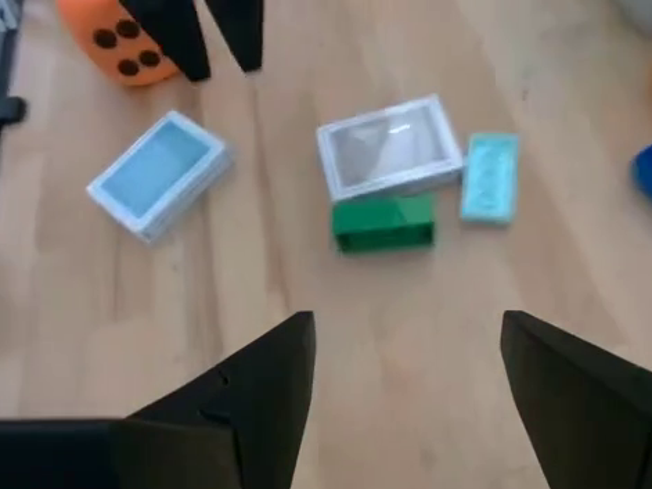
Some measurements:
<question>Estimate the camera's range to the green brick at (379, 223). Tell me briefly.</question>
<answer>Relative to the camera, the green brick at (379, 223) sits at a depth of 0.272 meters.</answer>
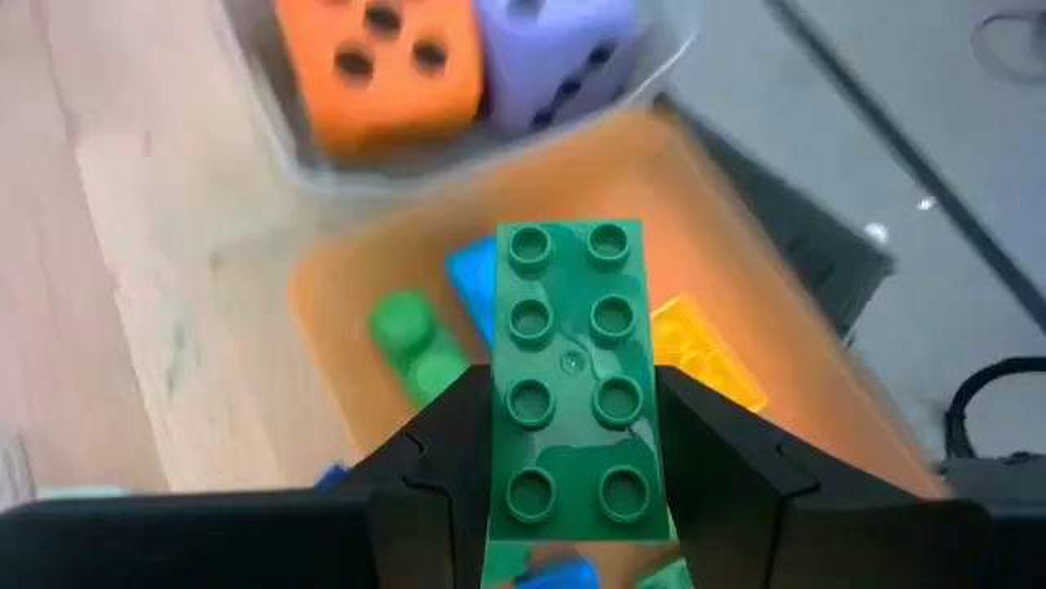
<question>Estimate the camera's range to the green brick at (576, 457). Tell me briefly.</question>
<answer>Relative to the camera, the green brick at (576, 457) sits at a depth of 0.092 meters.</answer>
